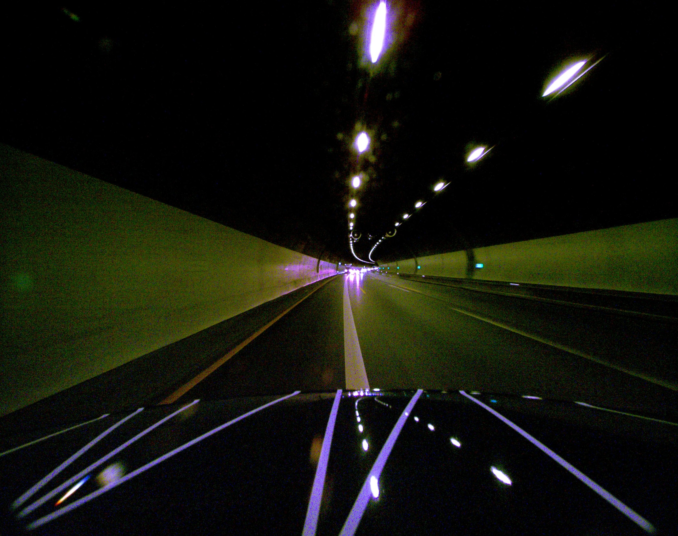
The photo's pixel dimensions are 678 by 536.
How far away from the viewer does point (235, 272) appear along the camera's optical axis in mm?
8772

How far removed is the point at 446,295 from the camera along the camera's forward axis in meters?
14.4

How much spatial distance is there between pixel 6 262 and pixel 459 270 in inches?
1159

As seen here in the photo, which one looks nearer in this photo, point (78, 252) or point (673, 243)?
point (78, 252)

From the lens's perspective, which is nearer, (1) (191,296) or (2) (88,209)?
(2) (88,209)

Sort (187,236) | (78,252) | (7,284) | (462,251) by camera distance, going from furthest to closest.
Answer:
(462,251) > (187,236) > (78,252) > (7,284)

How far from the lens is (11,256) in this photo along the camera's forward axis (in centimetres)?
284

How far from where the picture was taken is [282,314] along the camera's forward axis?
8.82 metres

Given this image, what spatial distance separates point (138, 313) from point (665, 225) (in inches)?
684

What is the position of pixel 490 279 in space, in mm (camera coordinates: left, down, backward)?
(-13088, 751, -20740)

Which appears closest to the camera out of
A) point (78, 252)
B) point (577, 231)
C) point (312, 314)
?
point (78, 252)

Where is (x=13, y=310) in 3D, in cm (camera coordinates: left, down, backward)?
(394, 48, -287)

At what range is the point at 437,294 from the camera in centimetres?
1479

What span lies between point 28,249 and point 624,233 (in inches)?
724

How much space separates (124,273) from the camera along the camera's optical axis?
434cm

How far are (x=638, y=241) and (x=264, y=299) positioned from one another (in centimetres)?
1678

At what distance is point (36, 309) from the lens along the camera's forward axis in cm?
308

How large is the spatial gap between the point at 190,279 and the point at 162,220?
1765mm

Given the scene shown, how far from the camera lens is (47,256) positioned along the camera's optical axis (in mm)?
3193

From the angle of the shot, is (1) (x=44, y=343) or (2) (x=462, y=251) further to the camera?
(2) (x=462, y=251)

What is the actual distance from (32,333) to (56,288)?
0.62 meters

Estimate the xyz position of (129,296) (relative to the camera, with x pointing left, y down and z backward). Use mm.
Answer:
(3930, 479, -4427)

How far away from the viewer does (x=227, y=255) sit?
811cm
